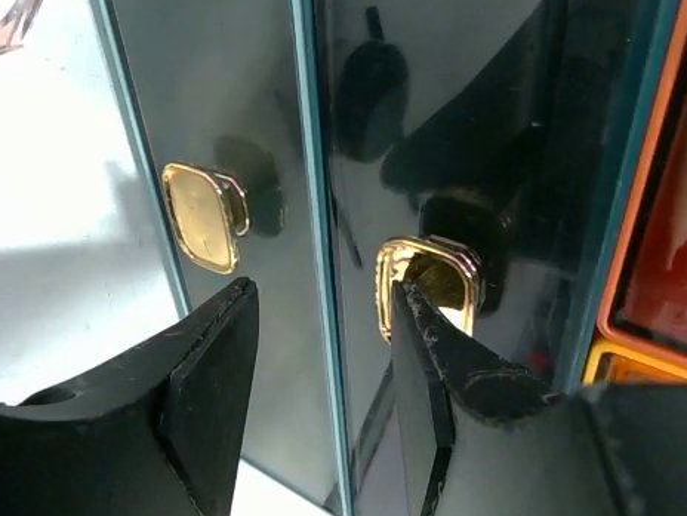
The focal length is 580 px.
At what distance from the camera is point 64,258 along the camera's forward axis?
0.655ft

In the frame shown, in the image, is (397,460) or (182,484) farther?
(397,460)

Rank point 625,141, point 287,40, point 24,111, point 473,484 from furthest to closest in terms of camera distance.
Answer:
point 24,111
point 287,40
point 625,141
point 473,484

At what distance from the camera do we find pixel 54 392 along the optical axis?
7.8 centimetres

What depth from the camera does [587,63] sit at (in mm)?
107

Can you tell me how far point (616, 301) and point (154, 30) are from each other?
5.79 inches

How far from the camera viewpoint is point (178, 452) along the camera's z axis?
3.20 inches

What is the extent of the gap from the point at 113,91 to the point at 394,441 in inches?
6.24

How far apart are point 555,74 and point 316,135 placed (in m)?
0.065

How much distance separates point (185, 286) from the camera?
242mm

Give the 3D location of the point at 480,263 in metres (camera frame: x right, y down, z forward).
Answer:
(0.034, 0.001, 0.146)

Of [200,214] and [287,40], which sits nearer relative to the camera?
[287,40]

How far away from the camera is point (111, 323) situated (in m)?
0.226

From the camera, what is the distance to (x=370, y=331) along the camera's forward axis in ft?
0.614

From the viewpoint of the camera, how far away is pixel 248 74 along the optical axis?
159 mm

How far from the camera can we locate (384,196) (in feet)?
0.506

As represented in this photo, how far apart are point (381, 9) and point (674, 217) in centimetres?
7.5

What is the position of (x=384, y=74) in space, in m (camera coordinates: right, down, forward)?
(0.010, -0.043, 0.134)

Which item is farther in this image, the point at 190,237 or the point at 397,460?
the point at 397,460

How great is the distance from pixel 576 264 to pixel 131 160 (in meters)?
0.157

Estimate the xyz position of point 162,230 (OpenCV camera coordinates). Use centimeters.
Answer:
(-7.2, -1.1, 22.9)

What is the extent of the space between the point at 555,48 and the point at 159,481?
0.327 ft

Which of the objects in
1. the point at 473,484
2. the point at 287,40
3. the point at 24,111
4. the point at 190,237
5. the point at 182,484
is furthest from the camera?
the point at 190,237
